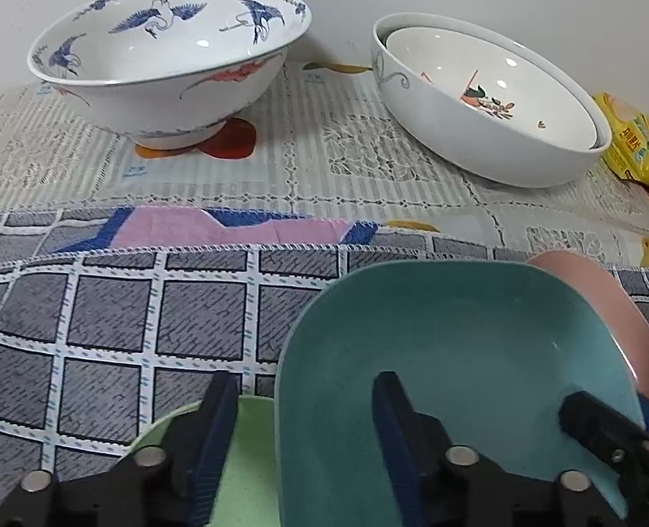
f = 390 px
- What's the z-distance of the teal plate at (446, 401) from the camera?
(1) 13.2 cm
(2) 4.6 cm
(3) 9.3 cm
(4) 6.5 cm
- 1
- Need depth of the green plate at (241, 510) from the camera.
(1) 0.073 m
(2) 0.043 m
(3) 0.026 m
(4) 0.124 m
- 4
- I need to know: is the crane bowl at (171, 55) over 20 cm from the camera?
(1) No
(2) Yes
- 2
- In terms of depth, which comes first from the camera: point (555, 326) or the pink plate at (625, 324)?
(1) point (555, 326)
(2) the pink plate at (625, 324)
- 1
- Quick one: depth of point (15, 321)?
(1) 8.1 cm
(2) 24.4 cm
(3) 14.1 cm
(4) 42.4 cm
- 3
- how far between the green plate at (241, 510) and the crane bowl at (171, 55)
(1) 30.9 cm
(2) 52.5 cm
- 1
